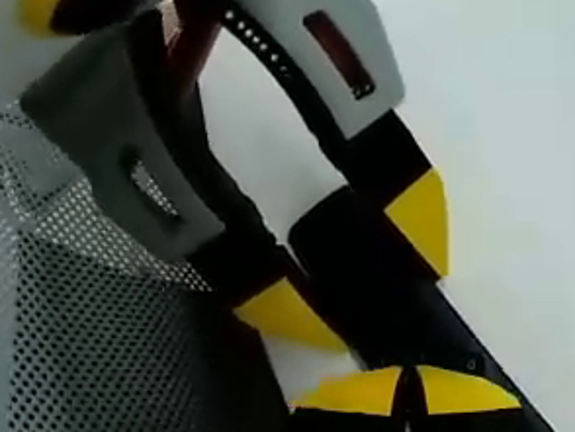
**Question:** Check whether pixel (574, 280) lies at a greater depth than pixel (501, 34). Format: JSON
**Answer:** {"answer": false}

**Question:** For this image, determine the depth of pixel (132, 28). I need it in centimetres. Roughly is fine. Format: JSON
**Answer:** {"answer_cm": 9}

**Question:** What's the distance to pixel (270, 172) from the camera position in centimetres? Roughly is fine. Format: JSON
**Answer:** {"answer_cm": 20}

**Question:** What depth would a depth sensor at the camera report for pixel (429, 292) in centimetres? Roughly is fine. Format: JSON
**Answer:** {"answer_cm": 14}

